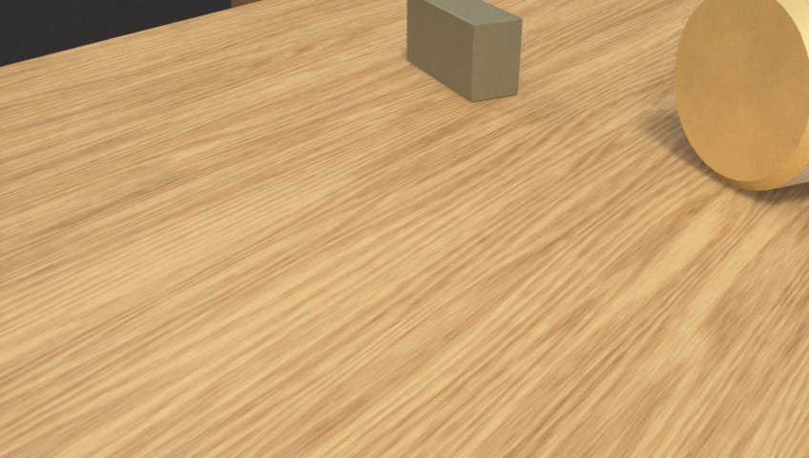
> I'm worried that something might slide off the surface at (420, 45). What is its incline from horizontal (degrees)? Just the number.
90
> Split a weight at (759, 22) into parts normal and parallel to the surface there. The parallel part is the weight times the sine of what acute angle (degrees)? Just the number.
90
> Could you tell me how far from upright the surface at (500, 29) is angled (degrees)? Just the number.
0
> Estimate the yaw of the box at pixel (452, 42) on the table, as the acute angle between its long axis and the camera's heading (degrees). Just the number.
24
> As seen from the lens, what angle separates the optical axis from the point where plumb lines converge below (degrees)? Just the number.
62
